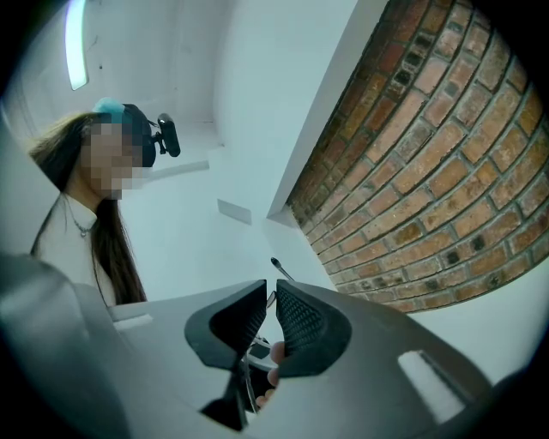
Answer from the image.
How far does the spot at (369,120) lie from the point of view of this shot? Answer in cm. 27.9 cm
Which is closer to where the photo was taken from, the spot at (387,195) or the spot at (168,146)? the spot at (168,146)
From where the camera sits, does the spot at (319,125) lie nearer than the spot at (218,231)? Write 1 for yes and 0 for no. 1
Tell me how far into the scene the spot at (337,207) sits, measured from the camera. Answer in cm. 48.3 cm
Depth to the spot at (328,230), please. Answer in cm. 55.3 cm
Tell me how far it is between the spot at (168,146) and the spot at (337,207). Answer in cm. 57.3 cm
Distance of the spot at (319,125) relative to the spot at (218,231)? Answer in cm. 70.1 cm
